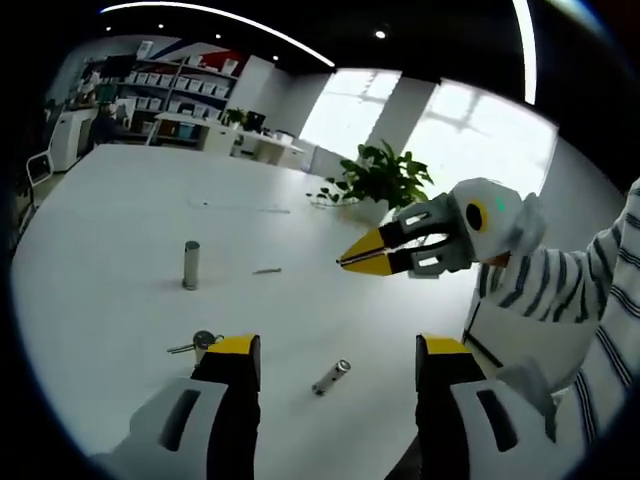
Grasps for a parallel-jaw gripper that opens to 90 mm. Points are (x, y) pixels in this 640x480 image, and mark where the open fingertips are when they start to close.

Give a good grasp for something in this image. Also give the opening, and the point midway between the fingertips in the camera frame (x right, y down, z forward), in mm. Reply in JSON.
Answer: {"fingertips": [[331, 365], [331, 392]], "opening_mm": 35, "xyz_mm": [-2, 138, 185]}

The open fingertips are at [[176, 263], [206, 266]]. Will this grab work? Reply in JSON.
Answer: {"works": true}

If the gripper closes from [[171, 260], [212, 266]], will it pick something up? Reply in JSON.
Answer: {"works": true}

